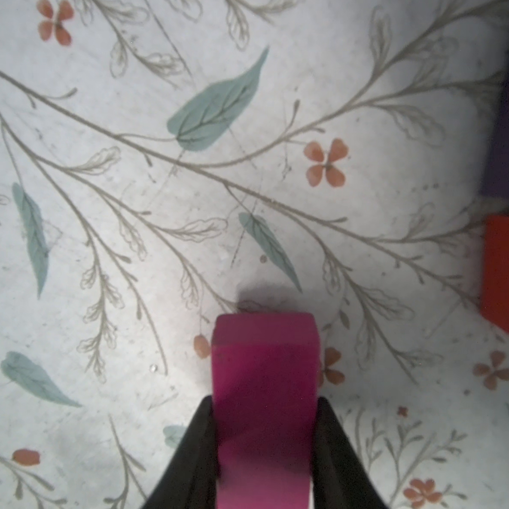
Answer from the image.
Prompt: How far off are the gripper fingertips from the held block near (263, 399)?
Response: Approximately 0.021 metres

Prompt: Determine the displacement, expressed in the gripper frame, that brings the fingertips to the magenta block near (263, 368).
Response: 0.002 metres to the left / 0.027 metres up / 0.007 metres back

